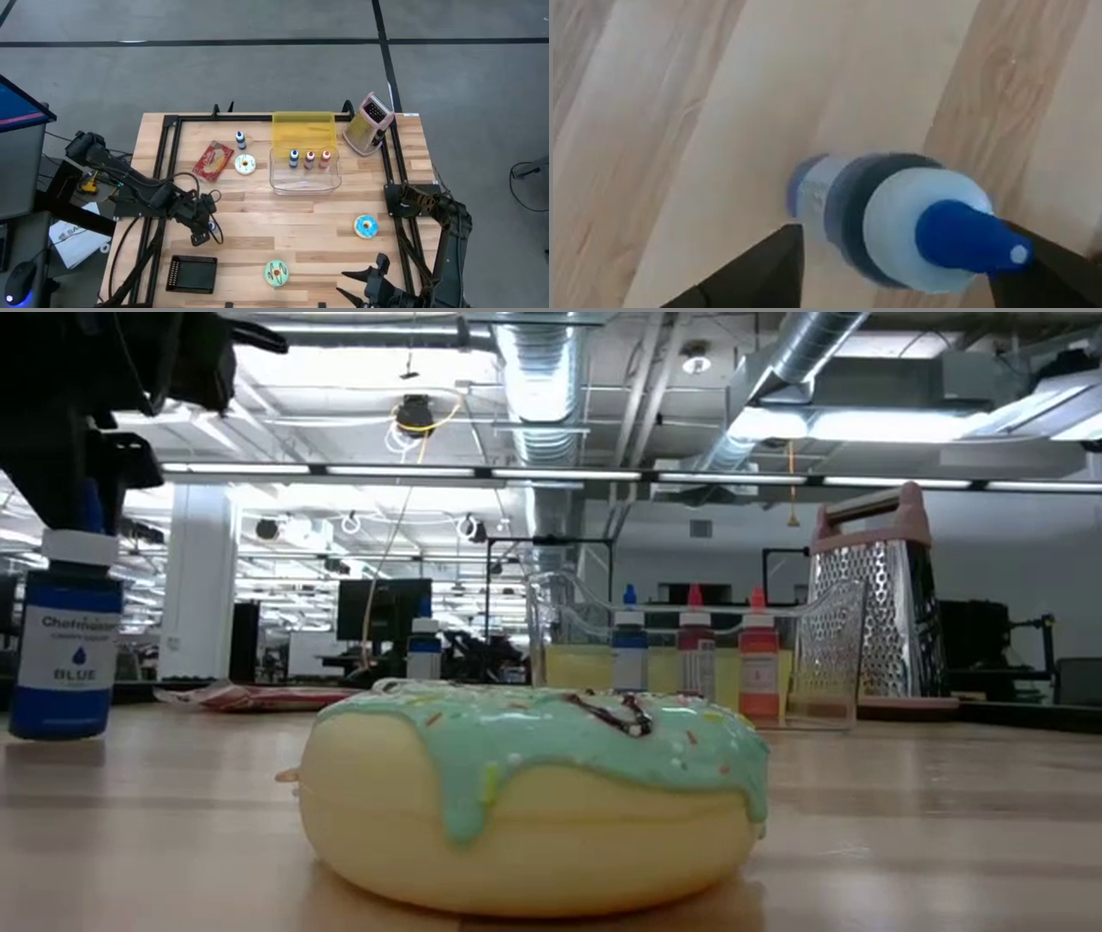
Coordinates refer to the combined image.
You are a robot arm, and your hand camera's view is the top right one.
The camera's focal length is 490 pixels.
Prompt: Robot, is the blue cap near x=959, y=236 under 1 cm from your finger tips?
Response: nope

